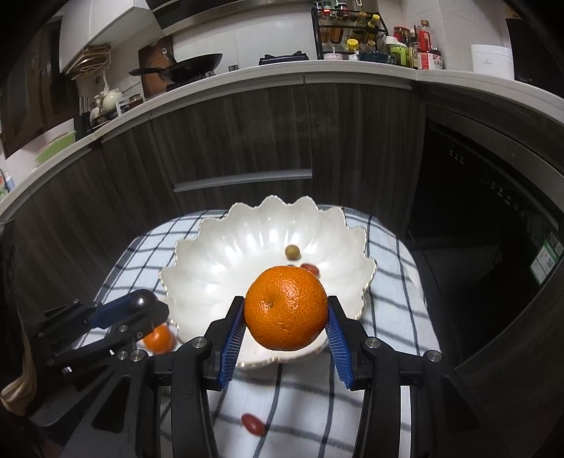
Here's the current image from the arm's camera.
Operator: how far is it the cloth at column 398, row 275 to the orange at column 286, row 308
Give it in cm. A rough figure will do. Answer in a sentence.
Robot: They're about 25cm apart.
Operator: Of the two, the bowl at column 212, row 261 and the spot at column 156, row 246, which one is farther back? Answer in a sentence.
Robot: It would be the spot at column 156, row 246.
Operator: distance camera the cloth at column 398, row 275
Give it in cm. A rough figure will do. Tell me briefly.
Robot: Estimated at 29cm.
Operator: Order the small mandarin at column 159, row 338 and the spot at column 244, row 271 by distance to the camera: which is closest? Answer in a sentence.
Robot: The small mandarin at column 159, row 338 is in front.
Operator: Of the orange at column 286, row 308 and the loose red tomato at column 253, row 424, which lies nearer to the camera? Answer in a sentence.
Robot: The orange sits closer.
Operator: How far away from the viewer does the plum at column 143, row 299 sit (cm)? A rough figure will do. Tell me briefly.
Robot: 14cm or so.
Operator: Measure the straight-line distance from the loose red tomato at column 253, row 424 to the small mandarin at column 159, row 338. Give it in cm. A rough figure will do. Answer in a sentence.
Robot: They're about 16cm apart.
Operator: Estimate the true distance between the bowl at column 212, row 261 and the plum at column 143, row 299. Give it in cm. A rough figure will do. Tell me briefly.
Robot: Roughly 20cm in a straight line.
